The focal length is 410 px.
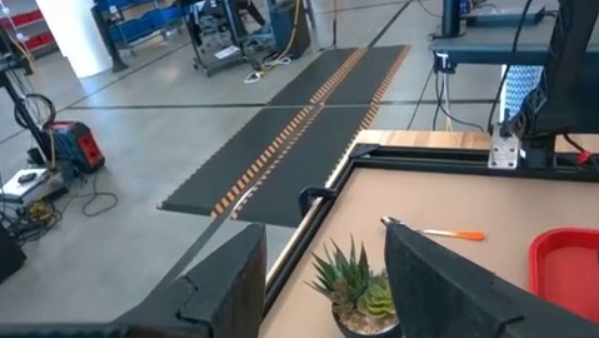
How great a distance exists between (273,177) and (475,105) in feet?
5.013

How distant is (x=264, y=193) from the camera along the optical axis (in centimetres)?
255.0

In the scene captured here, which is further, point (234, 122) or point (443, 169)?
point (234, 122)

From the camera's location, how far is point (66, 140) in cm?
313.8

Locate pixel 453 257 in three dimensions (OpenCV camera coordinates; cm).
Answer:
(3.2, 1.8, 8.5)

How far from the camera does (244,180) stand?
8.923 feet

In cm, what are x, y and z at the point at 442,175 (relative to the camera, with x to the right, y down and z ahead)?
(29.8, 1.5, 85.5)

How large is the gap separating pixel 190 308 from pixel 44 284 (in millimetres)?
2734

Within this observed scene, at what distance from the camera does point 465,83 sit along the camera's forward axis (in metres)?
3.246

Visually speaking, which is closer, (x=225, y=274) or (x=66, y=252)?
(x=225, y=274)

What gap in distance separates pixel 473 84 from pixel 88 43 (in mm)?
5152

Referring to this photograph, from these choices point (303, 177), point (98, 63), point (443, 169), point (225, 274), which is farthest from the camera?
point (98, 63)

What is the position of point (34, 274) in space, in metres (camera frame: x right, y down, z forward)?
(-1.602, 0.638, 2.381)

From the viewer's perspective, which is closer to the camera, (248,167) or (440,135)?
(440,135)

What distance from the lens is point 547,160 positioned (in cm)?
77.5

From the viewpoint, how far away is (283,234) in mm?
2168

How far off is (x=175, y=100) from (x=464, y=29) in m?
3.707

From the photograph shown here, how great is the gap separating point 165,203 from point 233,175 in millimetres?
489

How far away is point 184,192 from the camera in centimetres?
277.8

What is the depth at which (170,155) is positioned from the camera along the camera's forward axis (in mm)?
3308

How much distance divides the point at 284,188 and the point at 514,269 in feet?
6.464

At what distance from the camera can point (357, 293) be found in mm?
534

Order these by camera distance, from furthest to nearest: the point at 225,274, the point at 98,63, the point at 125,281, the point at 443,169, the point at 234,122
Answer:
the point at 98,63 > the point at 234,122 > the point at 125,281 > the point at 443,169 > the point at 225,274
